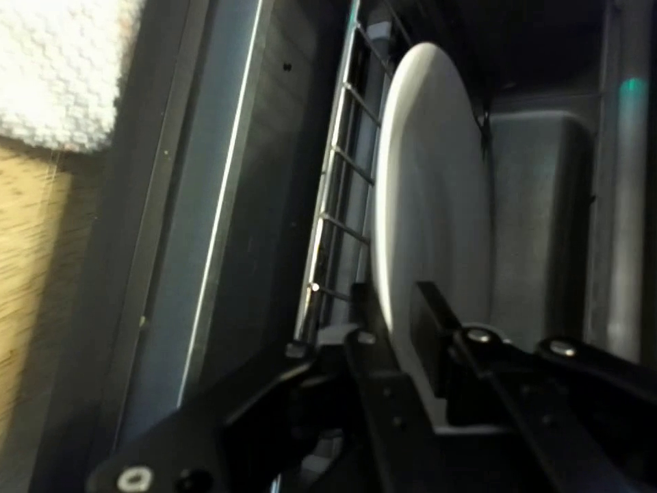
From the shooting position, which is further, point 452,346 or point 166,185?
point 166,185

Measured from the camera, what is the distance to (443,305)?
0.150m

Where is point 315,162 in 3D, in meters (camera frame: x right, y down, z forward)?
(-0.007, -0.045, 0.272)

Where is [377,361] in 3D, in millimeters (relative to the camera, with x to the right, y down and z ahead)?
(11, 27, 117)

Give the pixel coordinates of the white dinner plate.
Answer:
(441,179)

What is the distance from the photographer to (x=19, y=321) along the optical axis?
0.160 metres

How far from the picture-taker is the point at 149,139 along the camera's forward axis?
169 mm

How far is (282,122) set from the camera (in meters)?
0.252

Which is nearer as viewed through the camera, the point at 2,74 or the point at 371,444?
the point at 371,444

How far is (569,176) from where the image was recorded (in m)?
0.338

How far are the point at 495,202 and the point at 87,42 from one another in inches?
11.02

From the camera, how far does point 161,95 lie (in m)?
0.173

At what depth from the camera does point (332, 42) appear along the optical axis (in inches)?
11.24

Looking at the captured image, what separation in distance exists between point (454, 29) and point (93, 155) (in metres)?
0.211

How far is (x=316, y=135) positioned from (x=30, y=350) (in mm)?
173

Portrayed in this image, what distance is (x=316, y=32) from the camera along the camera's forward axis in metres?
0.276

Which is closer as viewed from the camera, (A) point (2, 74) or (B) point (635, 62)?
(A) point (2, 74)

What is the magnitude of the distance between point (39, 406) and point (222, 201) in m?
0.093
